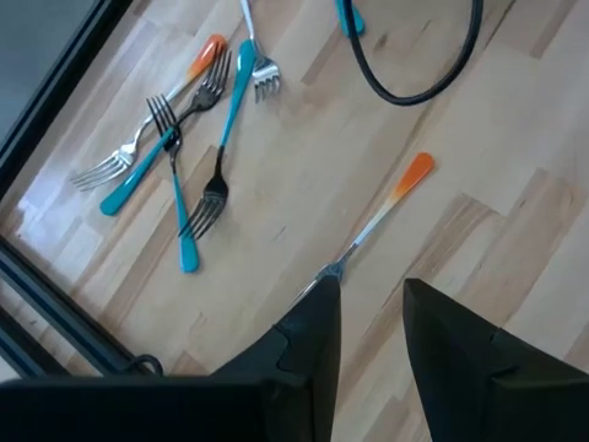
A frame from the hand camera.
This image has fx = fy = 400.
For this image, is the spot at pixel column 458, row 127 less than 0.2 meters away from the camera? no
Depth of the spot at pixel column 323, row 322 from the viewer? about 0.077 meters
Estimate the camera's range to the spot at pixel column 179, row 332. about 0.374 meters
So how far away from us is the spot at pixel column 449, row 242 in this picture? about 0.310 meters
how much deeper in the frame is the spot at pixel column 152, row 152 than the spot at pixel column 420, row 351 about 0.322 meters
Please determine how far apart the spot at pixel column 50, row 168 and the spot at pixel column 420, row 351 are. about 0.475 meters
